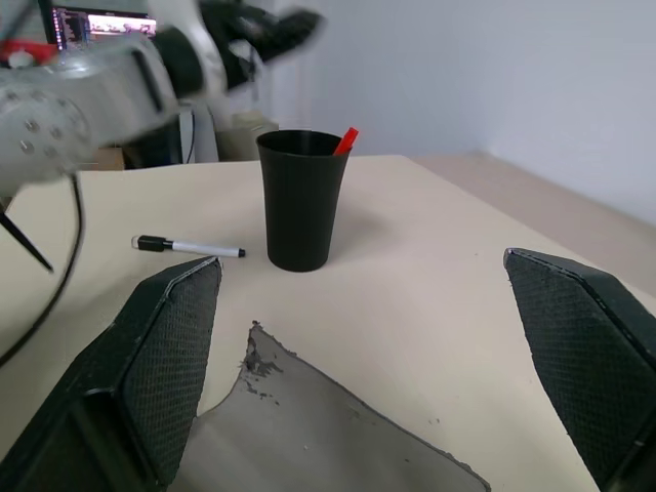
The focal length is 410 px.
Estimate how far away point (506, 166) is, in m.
0.730
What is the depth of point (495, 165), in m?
0.735
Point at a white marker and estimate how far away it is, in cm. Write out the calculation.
Pixel: (145, 243)
Opposite edges: (132, 241), (245, 254)
Size in the image = √((245 - 132)² + (254 - 241)²) = 114 px
Physical size ≈ 11.2 cm
Depth = focal length · physical size / size in the image = 410 · 11.2 / 114 = 40.3 cm
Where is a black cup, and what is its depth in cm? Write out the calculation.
Pixel: (309, 236)
Opposite edges: (301, 131), (314, 269)
Size in the image = √((314 - 301)² + (269 - 131)²) = 139 px
Physical size ≈ 13.1 cm
Depth = focal length · physical size / size in the image = 410 · 13.1 / 139 = 38.6 cm
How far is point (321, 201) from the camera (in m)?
0.349
